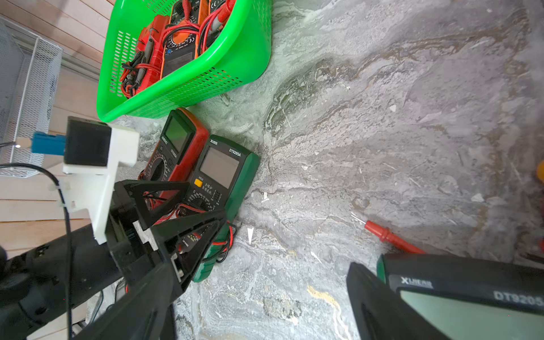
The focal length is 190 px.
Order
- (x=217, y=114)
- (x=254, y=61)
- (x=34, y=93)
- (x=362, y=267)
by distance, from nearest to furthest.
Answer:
1. (x=362, y=267)
2. (x=254, y=61)
3. (x=217, y=114)
4. (x=34, y=93)

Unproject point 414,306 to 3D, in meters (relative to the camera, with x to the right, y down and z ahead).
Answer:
(0.101, 0.085, 0.124)

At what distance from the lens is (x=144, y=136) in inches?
17.84

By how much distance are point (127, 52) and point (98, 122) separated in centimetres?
35.3

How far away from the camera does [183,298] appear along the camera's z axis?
11.82 inches

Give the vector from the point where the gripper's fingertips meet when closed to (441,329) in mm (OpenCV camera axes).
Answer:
(110, 42, 21)

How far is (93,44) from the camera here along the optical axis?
55.8 centimetres

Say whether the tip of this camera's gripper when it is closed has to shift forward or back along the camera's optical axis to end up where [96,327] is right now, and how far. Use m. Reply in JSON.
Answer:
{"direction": "back", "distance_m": 0.040}

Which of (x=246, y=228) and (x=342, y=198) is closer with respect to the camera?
(x=342, y=198)

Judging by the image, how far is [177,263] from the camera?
0.17 meters

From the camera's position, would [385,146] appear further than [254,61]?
No

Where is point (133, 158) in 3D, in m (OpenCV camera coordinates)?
(-0.108, -0.007, 0.162)

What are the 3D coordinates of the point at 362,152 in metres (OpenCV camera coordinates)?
(0.099, -0.013, 0.185)

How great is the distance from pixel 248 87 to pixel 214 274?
25.8 cm

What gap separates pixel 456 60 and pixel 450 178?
91 millimetres

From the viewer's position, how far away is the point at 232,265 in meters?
0.26

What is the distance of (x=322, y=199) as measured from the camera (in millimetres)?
200

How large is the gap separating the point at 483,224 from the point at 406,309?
0.13 m

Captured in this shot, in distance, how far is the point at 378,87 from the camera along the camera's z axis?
185 millimetres

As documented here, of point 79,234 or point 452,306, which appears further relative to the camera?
point 79,234

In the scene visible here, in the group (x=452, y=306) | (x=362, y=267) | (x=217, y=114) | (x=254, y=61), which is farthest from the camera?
(x=217, y=114)

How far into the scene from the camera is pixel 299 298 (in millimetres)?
199

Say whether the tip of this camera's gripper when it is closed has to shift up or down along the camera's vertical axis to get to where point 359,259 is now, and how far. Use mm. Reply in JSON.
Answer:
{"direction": "down", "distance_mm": 28}

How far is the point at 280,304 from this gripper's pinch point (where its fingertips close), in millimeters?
147

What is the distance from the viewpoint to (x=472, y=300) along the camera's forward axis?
11.0 centimetres

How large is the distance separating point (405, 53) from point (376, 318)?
0.20 metres

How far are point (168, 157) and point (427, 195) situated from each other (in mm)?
337
